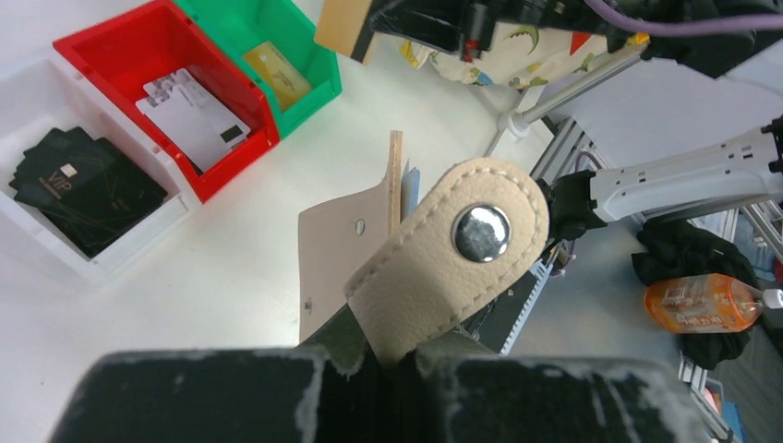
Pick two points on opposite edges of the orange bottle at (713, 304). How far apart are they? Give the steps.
Actual size ≈ 10.5 cm
Edges: (713, 274), (713, 332)
Apparent size = 332 - 274 = 58 px
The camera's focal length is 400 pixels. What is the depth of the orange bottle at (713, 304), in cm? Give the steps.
Depth = focal length × actual size / apparent size = 400 × 10.5 / 58 = 72.4 cm
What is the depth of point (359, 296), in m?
0.079
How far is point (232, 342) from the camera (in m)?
0.427
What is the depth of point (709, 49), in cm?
27.4
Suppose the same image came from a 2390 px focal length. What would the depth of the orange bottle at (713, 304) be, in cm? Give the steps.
Depth = focal length × actual size / apparent size = 2390 × 10.5 / 58 = 432.7 cm
